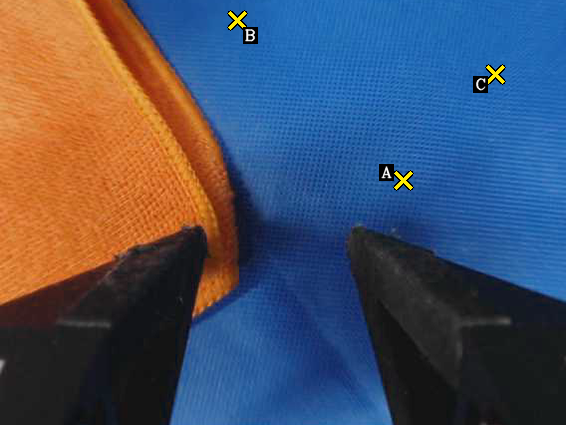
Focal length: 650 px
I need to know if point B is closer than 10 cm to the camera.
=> No
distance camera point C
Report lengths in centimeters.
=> Around 20.1 cm
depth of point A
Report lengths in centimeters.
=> Around 19.8 cm
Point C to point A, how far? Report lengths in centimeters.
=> Around 4.4 cm
